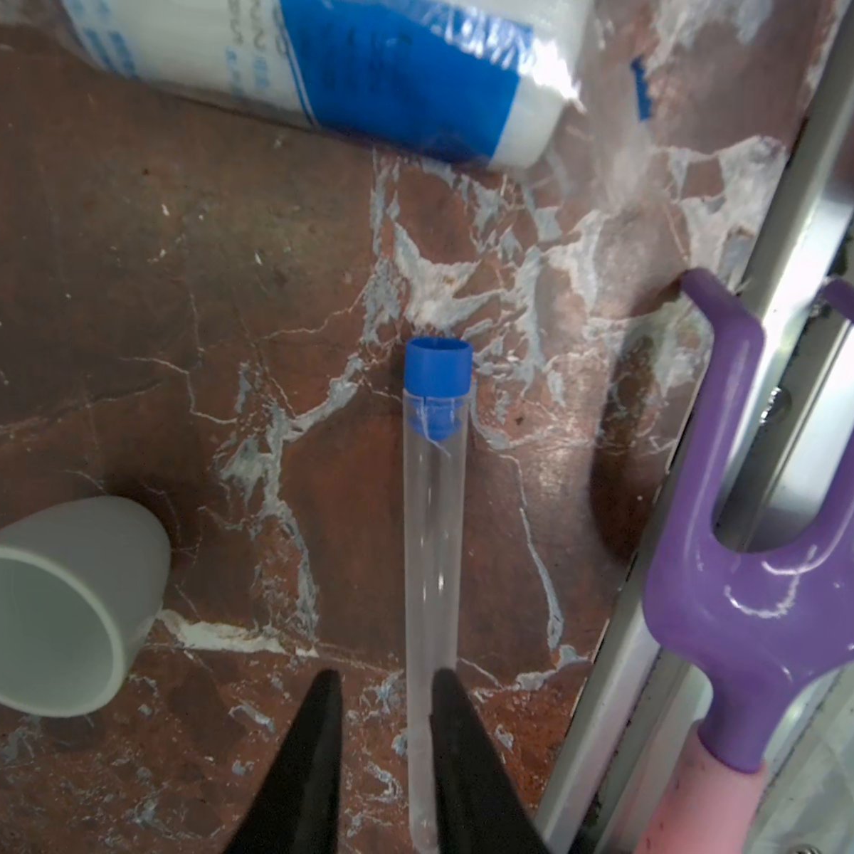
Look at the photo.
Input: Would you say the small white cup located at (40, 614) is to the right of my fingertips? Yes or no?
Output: No
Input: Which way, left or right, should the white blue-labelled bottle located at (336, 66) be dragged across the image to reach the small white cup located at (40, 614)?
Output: Left
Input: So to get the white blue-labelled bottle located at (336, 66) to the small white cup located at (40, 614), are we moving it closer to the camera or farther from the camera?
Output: Farther
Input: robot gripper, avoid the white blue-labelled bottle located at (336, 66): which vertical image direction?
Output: Down
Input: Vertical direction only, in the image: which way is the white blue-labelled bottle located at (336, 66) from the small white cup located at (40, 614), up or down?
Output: Up
